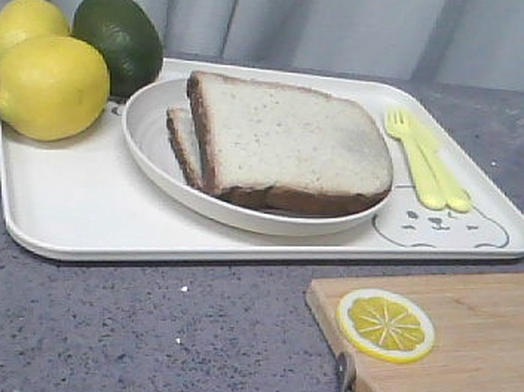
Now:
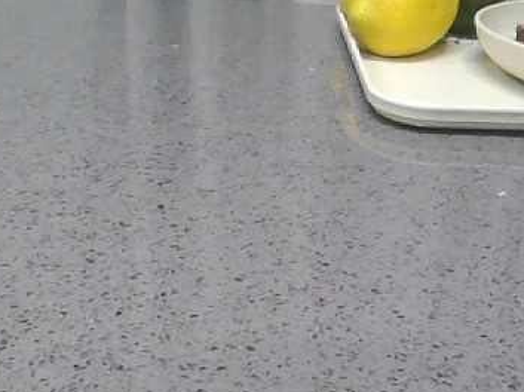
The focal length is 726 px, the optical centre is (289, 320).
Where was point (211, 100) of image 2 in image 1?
out of view
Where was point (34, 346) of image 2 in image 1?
out of view
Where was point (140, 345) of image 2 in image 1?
out of view
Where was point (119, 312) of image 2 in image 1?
out of view
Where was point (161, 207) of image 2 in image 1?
out of view
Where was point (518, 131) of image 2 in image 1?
[152, 258]
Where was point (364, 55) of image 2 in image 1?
[12, 142]
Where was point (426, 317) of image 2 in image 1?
out of view
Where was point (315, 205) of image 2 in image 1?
out of view
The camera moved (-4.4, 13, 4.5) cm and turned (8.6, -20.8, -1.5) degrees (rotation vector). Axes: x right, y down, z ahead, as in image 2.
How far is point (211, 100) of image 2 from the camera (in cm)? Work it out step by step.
Match in image 1: out of view, so can't triangulate
Estimated depth ~ 41.4 cm
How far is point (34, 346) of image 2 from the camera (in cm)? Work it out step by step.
Match in image 1: out of view, so can't triangulate
Estimated depth ~ 21.7 cm
